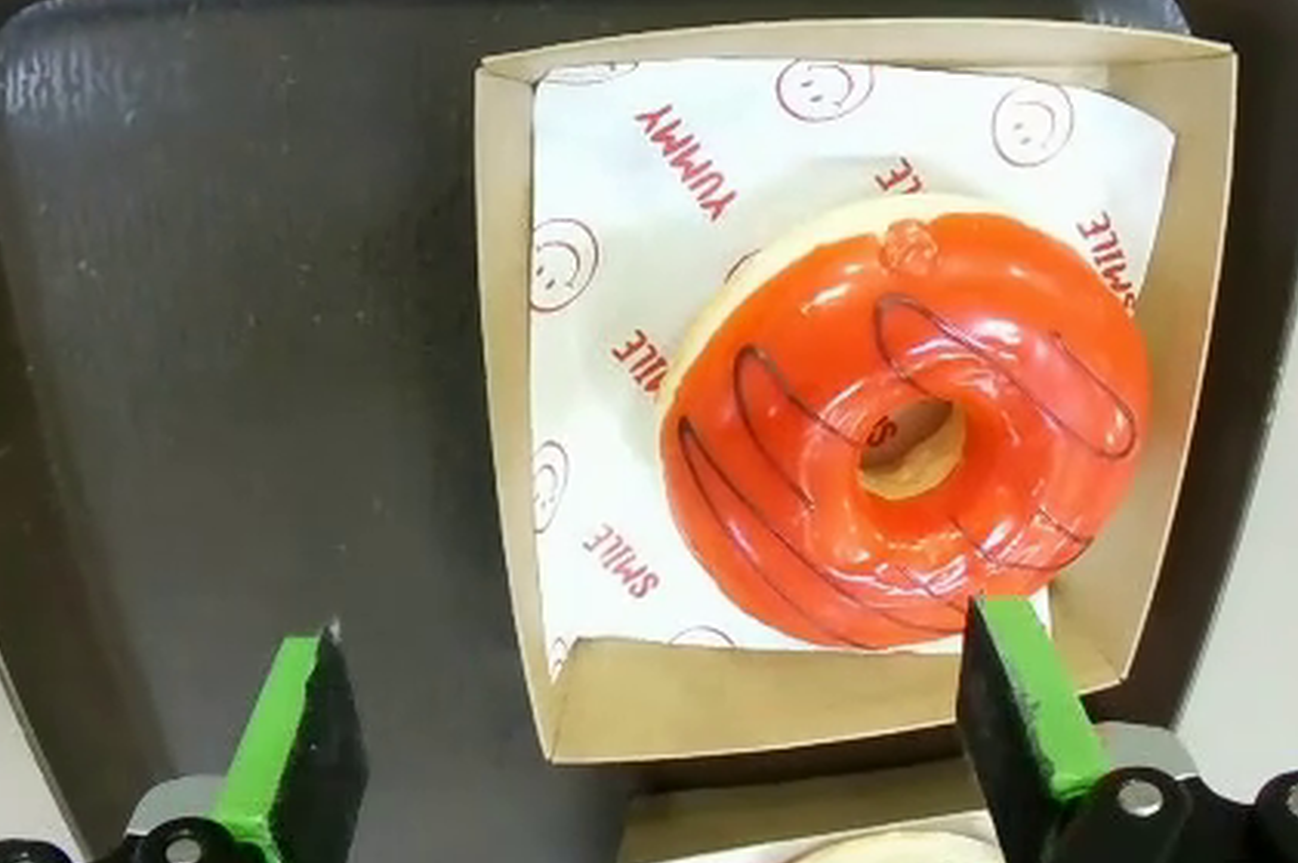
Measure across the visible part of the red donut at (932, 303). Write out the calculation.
Actual size ≈ 9.0 cm
Edge pixels: (686, 535), (1117, 302)
Size in the image = √((1117 − 686)² + (535 − 302)²) = 490 px
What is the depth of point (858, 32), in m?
0.184
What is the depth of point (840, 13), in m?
0.200
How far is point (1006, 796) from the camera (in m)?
0.115
